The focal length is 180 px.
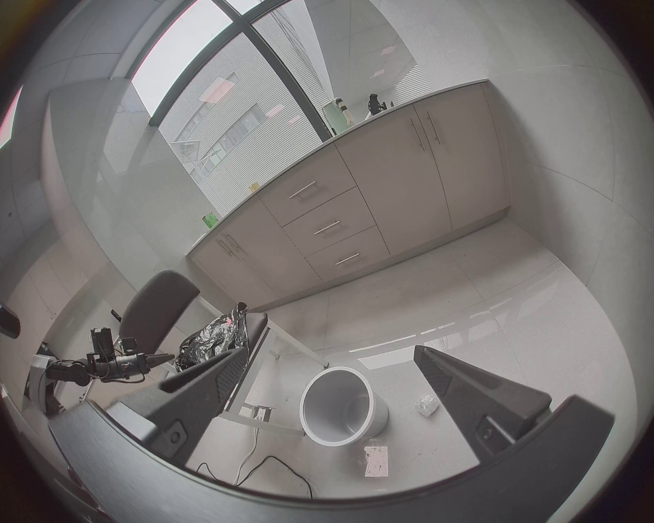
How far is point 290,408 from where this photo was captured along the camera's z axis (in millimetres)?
681

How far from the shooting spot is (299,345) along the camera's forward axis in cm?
68.4

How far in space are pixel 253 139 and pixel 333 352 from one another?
1495mm

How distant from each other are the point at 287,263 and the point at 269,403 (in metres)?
0.810

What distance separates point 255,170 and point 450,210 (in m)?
1.349

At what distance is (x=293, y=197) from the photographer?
0.820 m

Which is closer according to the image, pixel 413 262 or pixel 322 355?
pixel 322 355

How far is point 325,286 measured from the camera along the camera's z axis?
4.058ft

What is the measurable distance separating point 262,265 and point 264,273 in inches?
2.71

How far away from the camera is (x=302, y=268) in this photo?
1.081m

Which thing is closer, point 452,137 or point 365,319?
point 452,137

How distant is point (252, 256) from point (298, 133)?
89.6 cm

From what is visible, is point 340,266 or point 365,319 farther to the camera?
point 340,266

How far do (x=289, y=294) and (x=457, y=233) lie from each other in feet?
3.847

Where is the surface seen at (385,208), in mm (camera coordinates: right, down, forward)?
(284, -256, 810)

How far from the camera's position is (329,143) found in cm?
65.7

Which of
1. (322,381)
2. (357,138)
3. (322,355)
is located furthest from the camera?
(322,355)

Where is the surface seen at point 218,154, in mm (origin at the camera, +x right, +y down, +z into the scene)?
(-881, -866, 1147)

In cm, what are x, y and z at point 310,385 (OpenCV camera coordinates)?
(-5.3, 39.0, 48.3)

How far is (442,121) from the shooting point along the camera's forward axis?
1.746 ft

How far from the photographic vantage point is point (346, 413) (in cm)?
54.6

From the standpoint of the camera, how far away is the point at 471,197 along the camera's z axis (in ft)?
2.322

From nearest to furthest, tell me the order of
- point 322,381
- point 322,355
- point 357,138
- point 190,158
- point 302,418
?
point 302,418
point 322,381
point 357,138
point 322,355
point 190,158
